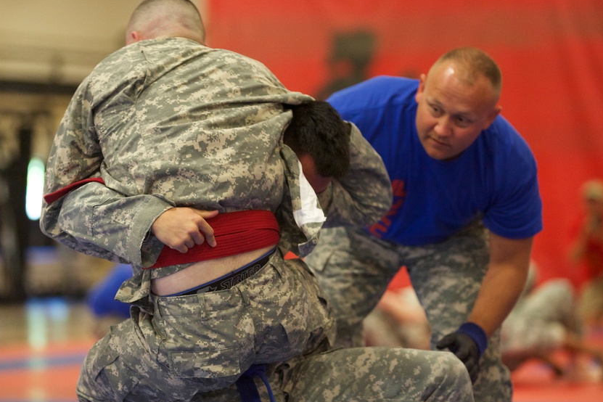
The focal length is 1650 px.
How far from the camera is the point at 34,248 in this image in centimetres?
2836

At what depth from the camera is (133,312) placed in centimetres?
399

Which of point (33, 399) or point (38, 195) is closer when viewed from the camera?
point (33, 399)

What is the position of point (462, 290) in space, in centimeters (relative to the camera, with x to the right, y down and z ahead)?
(56, 31, 573)

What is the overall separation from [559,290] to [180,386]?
6.94m

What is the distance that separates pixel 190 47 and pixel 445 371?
101cm

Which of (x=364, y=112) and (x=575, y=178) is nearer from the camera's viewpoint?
(x=364, y=112)

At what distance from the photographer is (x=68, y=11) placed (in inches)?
1181

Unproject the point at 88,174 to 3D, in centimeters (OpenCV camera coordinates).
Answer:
(-52, -6, 400)

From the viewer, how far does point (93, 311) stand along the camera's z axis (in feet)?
37.0

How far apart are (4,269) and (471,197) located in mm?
20799

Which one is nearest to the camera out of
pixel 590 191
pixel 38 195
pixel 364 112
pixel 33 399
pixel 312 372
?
pixel 312 372

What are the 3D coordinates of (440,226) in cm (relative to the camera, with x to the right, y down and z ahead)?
(47, 9, 563)

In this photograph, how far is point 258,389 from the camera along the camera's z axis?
4.03 meters

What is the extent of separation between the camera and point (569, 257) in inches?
638

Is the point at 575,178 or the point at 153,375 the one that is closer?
the point at 153,375

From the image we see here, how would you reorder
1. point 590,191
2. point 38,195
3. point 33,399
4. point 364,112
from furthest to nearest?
point 38,195
point 590,191
point 33,399
point 364,112

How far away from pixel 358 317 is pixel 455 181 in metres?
0.77

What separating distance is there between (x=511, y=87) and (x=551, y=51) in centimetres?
57

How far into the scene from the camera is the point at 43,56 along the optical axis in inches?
1135

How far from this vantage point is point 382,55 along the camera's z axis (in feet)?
57.5

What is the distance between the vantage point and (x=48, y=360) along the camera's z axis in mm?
13590

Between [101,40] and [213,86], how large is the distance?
27.1m
